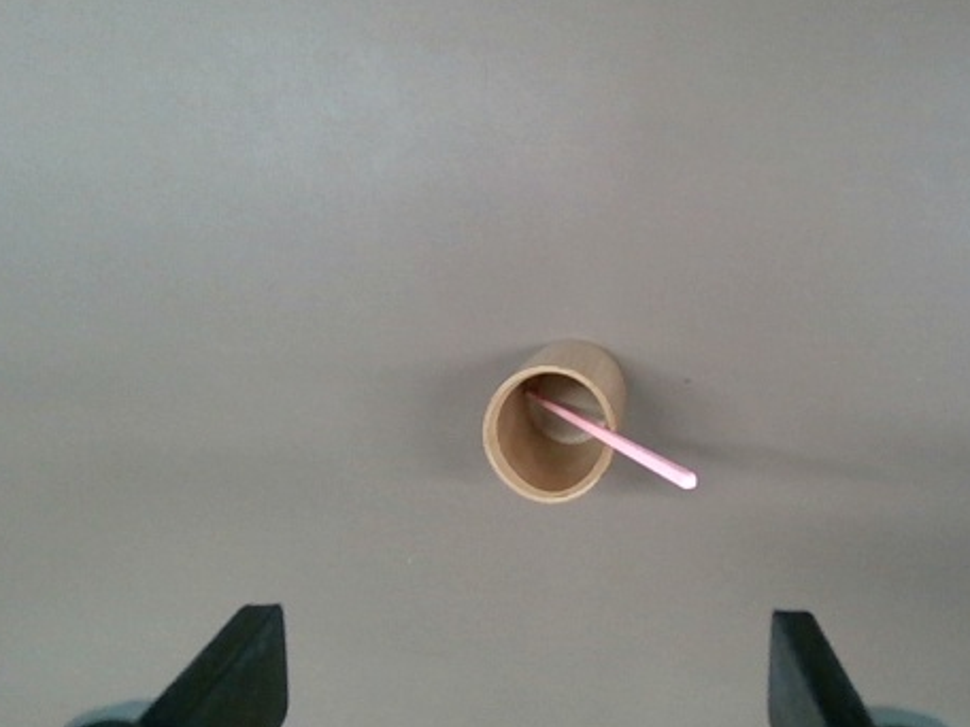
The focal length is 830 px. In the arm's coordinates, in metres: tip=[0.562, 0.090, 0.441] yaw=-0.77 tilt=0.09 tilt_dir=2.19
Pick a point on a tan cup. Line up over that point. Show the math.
Tan cup: pixel (549, 460)
Going straight down, the gripper lands at: (625, 351)
Gap right in the picture ~ -0.048 m
Gap up in the picture ~ -0.064 m
Picture right, in the arm's axes = (cos(yaw), sin(yaw)) = (cos(-0.77), sin(-0.77)) = (0.718, -0.696)
Picture up, in the arm's axes = (-sin(yaw), cos(yaw)) = (0.696, 0.718)
Move = gap right * picture right + gap up * picture up = -0.048 * (0.718, -0.696) + (-0.064) * (0.696, 0.718) = (-0.079, -0.013) m
Target = tip + move = (0.562, 0.090) + (-0.079, -0.013) = (0.483, 0.077) m
Distance to move = sqrt((-0.079)**2 + (-0.013)**2) = 0.080 m
Lined up to begin with (within 0.02 m)? 0.080 >= 0.02, so no
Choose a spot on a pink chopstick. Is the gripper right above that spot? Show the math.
Pink chopstick: pixel (643, 455)
Going straight down, the gripper lands at: (625, 351)
Gap right in the picture ~ 0.016 m
Gap up in the picture ~ -0.037 m
Picture right, in the arm's axes = (cos(yaw), sin(yaw)) = (cos(-0.77), sin(-0.77)) = (0.718, -0.696)
Picture up, in the arm's axes = (-sin(yaw), cos(yaw)) = (0.696, 0.718)
Move = gap right * picture right + gap up * picture up = 0.016 * (0.718, -0.696) + (-0.037) * (0.696, 0.718) = (-0.014, -0.038) m
Target = tip + move = (0.562, 0.090) + (-0.014, -0.038) = (0.548, 0.052) m
Distance to move = sqrt((-0.014)**2 + (-0.038)**2) = 0.040 m
Lined up (within 0.02 m)? 0.040 >= 0.02, so no
